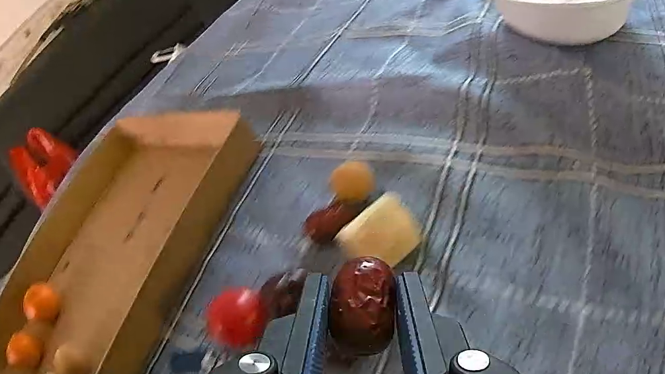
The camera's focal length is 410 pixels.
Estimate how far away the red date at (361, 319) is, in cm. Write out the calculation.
Actual size ~ 2.8 cm
Edge pixels: (361, 356), (363, 258)
Apparent size = sqrt((363 - 361)**2 + (356 - 258)**2) = 98 px
Distance from the camera = focal length * actual size / apparent size = 410 * 2.8 / 98 = 11.7 cm
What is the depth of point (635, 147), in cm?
19.0
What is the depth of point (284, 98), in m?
0.343
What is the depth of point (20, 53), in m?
0.997
